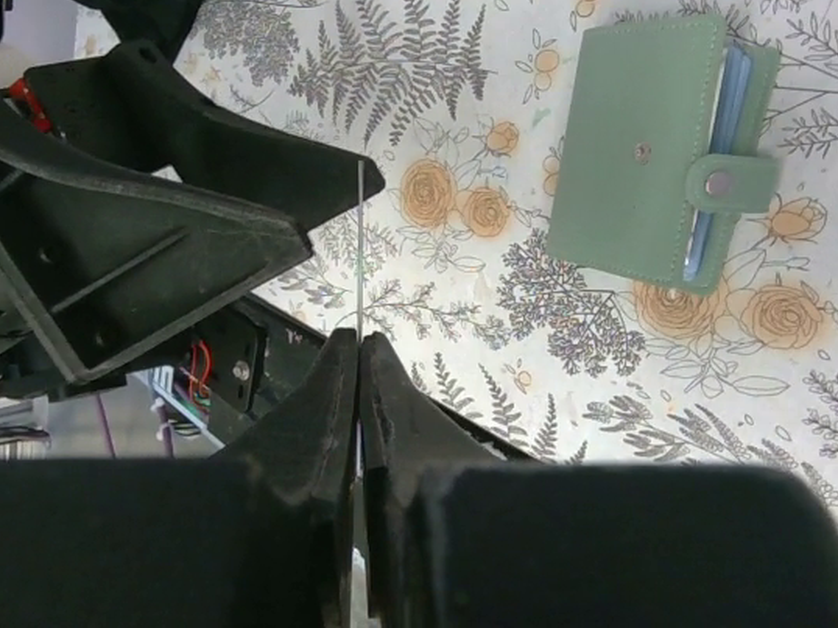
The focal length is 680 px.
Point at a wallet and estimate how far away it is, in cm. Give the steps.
Position in the image: (658, 190)
Endpoints: (650, 282), (695, 17)
Apparent size = √((695 - 650)² + (282 - 17)²) = 269 px
Physical size ≈ 10.2 cm
Distance from the camera = focal length · physical size / apparent size = 680 · 10.2 / 269 = 25.8 cm
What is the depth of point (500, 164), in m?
0.354
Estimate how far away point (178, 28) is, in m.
0.522
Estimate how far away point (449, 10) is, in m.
0.367
